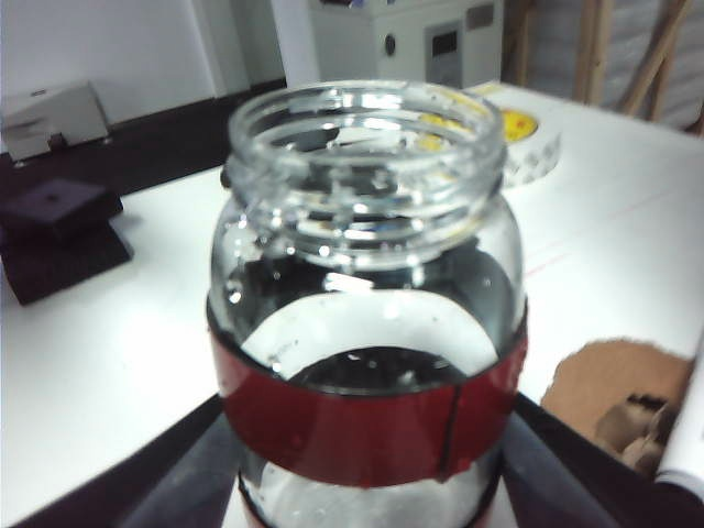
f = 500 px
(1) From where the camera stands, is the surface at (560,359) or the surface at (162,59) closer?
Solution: the surface at (560,359)
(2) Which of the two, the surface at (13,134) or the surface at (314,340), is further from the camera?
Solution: the surface at (13,134)
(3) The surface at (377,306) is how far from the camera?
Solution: about 78 mm
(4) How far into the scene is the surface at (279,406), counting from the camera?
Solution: about 74 mm
